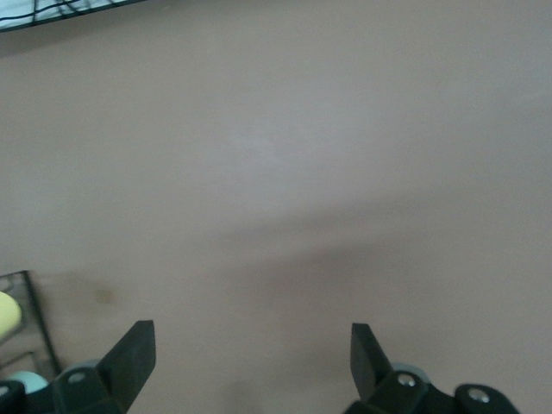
Query: Report the point-to-point distance between the spot at pixel (156, 174) and the yellow cup at (4, 315). (Unit: inches)
Result: ~12.3 inches.
Query: What's the as-the-crow-flies distance from the spot at pixel (97, 386) to the spot at pixel (317, 89), in inches?
Result: ~19.7 inches.
Query: Which of the spot at pixel (128, 144) and the spot at pixel (97, 386) is at the greater distance from the camera?
Result: The spot at pixel (128, 144).
